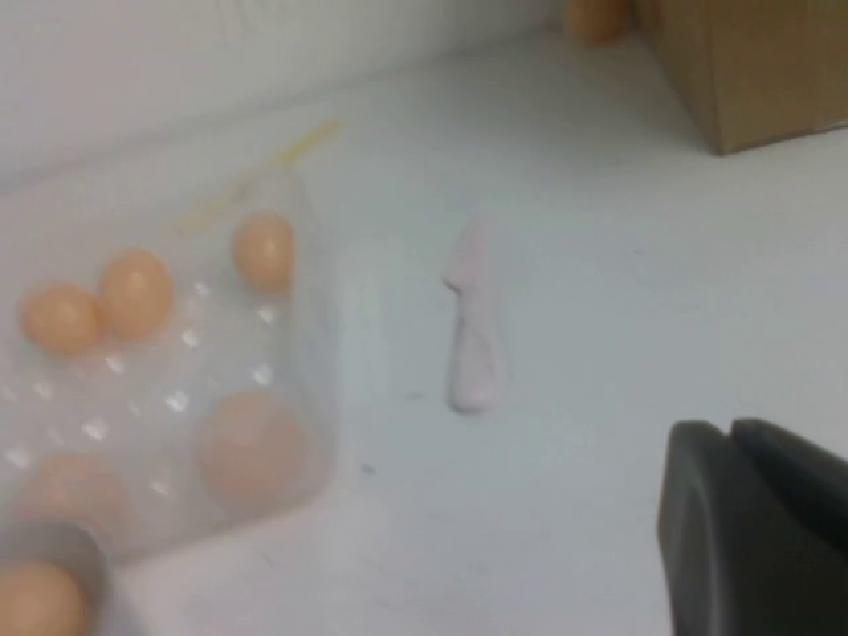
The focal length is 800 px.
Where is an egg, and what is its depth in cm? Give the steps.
Pixel: (137, 285)
Endpoints: (102, 311), (169, 277)
Size in the image = √((169 − 102)² + (311 − 277)²) = 75 px
True size ≈ 4.5 cm
Distance = focal length × true size / size in the image = 800 × 4.5 / 75 = 48.0 cm
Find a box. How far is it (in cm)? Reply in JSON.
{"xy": [758, 69], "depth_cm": 42.9}
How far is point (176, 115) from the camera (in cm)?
71.6
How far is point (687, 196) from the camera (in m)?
0.430
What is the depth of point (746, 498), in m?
0.089
